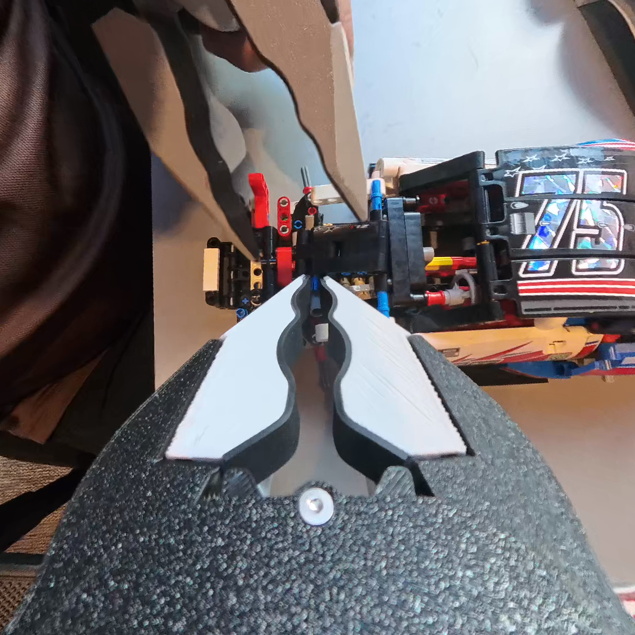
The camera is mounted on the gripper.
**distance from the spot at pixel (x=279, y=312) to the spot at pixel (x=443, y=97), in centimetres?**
20.8 cm

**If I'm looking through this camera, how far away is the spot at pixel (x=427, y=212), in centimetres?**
17.7 cm

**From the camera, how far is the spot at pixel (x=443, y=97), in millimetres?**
208 mm

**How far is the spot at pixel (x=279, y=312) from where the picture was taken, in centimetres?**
10.8 cm

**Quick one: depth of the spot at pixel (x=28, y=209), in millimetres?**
175 mm

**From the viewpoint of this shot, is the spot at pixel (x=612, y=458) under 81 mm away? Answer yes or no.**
No

